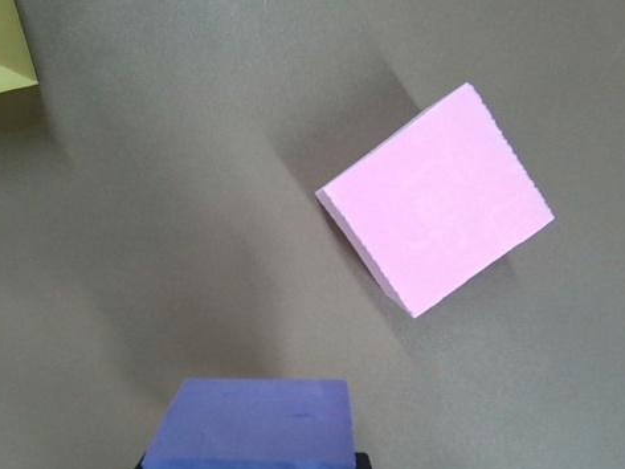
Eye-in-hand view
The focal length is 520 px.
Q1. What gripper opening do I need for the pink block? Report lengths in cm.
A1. 6.5 cm

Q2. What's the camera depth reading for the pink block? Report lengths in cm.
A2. 18.5 cm

